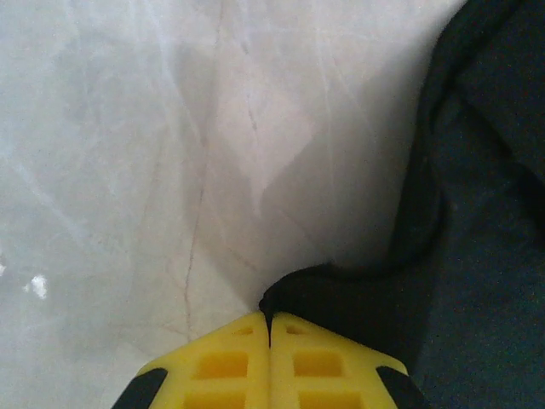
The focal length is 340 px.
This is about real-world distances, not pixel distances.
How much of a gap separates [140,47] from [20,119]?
0.089 ft

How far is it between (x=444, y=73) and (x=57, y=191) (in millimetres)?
99

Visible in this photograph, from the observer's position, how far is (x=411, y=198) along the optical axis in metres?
0.095

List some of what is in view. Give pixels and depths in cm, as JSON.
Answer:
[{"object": "black skirt", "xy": [477, 256], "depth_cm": 10.9}, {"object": "table", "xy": [129, 128], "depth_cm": 7.0}]

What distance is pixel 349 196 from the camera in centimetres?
9.3

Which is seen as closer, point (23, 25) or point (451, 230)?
point (23, 25)

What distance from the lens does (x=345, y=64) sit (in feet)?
0.268

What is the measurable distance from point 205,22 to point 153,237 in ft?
0.159

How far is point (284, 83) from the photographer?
7.8cm

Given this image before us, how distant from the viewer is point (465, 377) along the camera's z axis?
0.410 ft

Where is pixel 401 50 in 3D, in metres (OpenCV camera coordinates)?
(0.034, -0.040, 0.085)

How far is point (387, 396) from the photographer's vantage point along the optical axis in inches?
2.12

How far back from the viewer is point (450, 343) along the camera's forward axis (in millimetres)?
118

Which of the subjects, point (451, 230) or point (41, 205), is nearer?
point (41, 205)

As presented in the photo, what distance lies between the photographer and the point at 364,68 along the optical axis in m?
0.084

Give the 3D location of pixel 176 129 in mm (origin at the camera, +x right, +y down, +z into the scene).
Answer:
(-20, -17, 73)

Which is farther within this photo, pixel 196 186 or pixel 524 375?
pixel 524 375

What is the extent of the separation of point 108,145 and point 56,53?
0.019 meters
